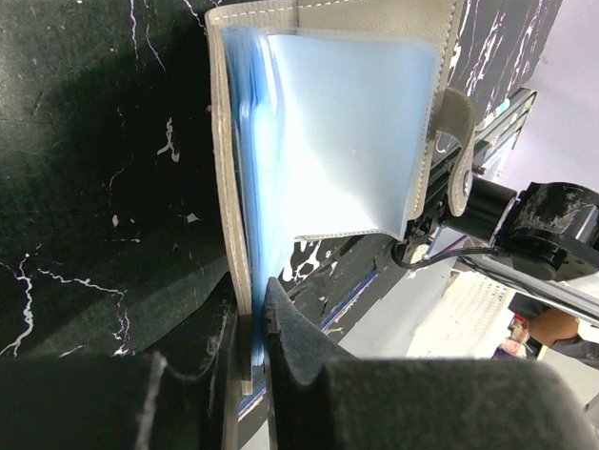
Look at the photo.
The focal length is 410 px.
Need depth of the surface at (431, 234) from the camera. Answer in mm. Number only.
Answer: 456
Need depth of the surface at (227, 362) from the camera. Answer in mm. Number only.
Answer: 76
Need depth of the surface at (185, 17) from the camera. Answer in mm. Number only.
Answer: 120
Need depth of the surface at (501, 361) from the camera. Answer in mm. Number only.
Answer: 35
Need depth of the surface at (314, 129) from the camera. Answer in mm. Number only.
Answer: 152
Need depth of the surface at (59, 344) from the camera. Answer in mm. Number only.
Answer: 131
